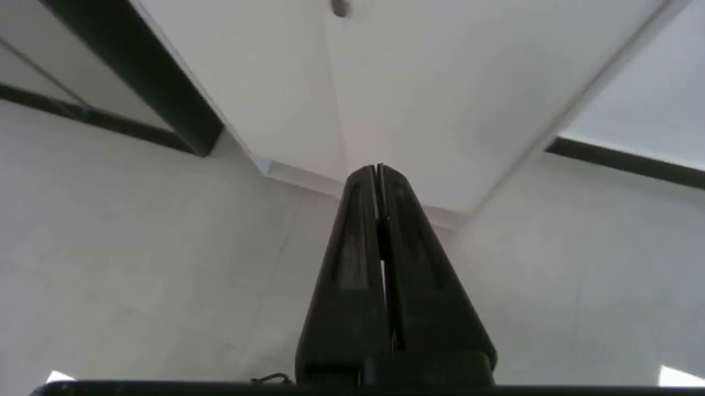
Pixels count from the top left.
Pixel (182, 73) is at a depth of 85.9cm.
